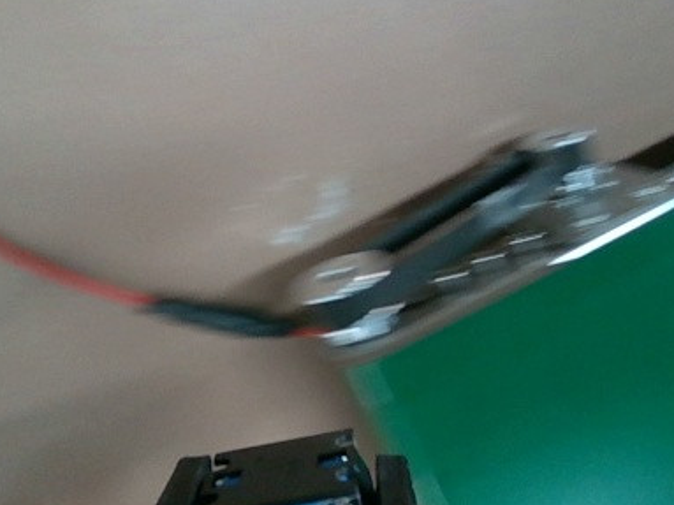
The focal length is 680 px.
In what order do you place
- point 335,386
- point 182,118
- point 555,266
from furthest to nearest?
1. point 335,386
2. point 182,118
3. point 555,266

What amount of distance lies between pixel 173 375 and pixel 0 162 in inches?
4.12

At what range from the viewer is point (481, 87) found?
0.907 ft

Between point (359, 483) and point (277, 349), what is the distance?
0.15 meters

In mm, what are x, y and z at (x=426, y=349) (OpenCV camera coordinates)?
(30, 32, 226)

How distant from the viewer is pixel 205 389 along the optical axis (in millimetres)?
284

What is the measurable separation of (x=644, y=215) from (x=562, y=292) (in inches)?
1.54

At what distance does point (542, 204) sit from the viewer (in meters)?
0.25

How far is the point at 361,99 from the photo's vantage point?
0.27 metres

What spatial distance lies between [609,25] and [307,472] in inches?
9.21

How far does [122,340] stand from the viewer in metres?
0.27

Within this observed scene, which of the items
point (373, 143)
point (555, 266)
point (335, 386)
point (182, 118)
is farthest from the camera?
point (335, 386)

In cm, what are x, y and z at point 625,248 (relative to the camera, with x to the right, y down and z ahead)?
(9.9, -0.1, 23.4)

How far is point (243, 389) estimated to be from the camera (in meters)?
0.29

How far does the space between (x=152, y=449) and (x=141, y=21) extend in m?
0.17

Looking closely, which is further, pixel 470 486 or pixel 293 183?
pixel 293 183

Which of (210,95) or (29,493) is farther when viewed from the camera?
(29,493)

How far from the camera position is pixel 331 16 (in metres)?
0.25

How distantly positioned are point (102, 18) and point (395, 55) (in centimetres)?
10.8

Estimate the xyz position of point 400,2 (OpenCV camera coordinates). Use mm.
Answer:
(24, -96, 259)

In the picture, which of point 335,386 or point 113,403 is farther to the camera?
point 335,386

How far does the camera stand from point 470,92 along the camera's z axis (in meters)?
0.28

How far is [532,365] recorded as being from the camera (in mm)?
238
